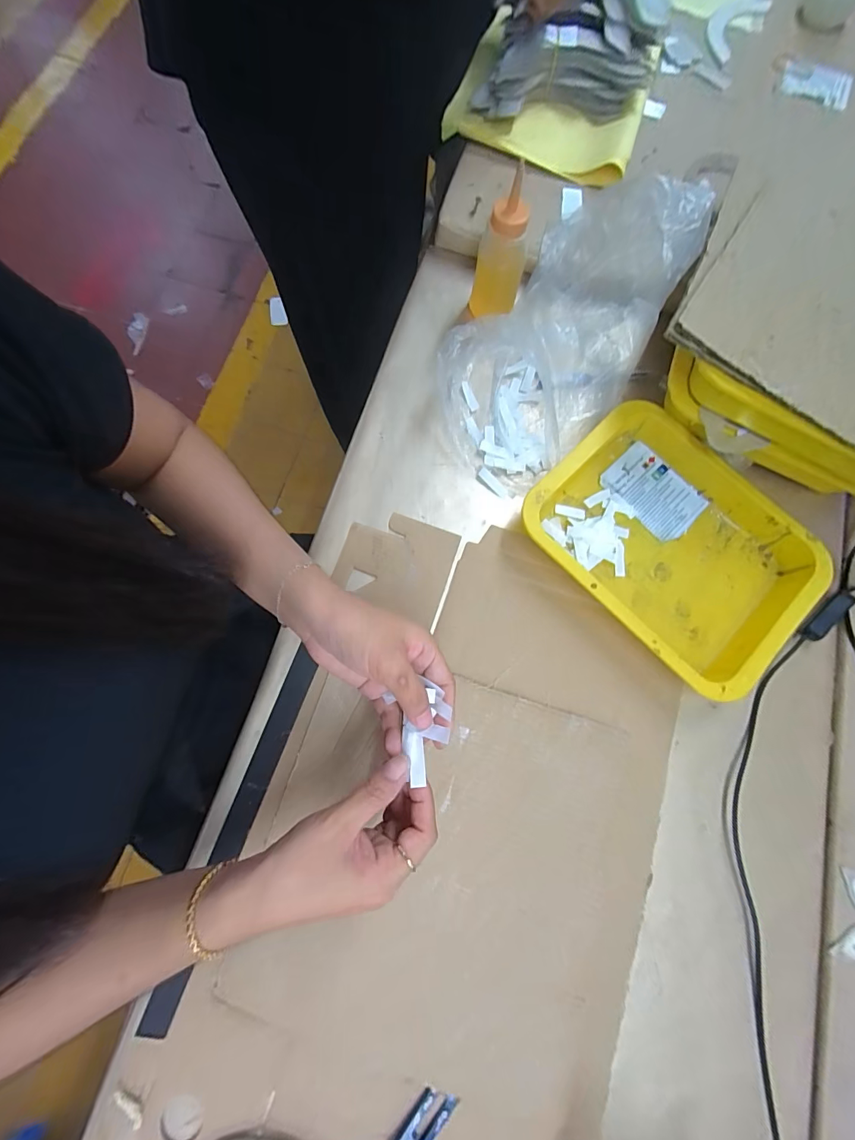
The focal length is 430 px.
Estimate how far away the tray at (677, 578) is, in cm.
41.7
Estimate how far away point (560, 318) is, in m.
0.351
